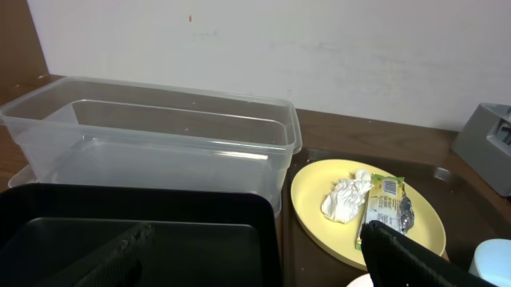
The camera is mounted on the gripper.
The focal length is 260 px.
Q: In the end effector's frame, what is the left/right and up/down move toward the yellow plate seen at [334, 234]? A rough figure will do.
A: Go 9 cm right and 16 cm down.
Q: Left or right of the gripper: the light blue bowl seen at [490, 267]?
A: From what I can see, right.
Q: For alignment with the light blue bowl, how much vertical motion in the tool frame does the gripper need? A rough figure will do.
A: 13 cm down relative to the gripper axis.
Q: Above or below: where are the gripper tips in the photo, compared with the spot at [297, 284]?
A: The gripper tips appear above the spot at [297, 284] in the photo.
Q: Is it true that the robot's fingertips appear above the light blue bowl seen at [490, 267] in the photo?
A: Yes.
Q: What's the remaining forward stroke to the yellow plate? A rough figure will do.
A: 16 cm more.
